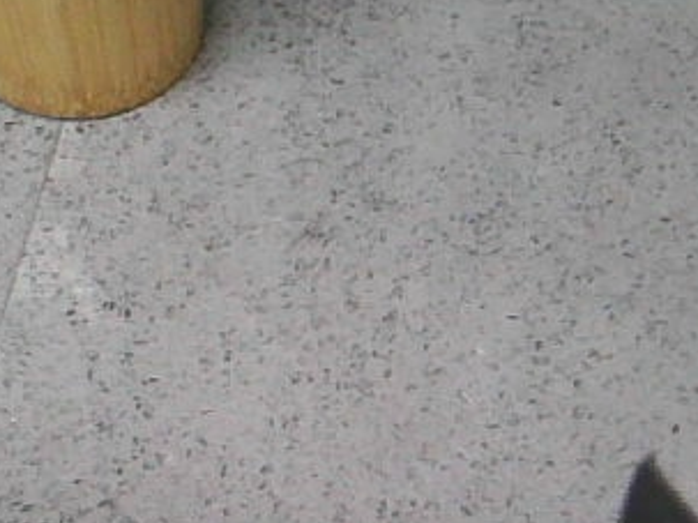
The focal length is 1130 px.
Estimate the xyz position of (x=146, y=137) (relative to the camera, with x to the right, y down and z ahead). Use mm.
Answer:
(-64, -39, 354)

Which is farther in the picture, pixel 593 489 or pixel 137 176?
pixel 137 176

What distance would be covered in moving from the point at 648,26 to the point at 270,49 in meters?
0.127

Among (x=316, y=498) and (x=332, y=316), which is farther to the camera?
(x=332, y=316)

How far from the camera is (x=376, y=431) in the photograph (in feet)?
0.990

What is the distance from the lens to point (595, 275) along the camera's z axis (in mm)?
334

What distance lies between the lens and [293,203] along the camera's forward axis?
34.2 cm

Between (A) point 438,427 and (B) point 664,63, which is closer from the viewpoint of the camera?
(A) point 438,427

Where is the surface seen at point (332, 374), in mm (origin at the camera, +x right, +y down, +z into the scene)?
(-4, 31, 311)

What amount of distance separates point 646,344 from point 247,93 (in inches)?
5.74

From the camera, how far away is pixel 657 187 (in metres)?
0.353

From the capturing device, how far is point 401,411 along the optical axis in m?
0.306

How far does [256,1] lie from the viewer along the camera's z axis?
1.280 feet

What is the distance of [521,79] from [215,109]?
0.100 metres

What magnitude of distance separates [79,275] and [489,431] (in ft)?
0.408

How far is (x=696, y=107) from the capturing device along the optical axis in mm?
372

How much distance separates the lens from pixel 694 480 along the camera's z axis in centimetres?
29.9

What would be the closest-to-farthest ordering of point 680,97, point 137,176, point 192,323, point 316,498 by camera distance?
point 316,498, point 192,323, point 137,176, point 680,97

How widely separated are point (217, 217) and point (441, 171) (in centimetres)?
7.0

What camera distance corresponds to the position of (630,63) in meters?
0.381

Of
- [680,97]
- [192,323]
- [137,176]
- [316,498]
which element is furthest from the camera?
[680,97]

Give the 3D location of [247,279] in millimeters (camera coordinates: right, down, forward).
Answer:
(-29, 5, 326)
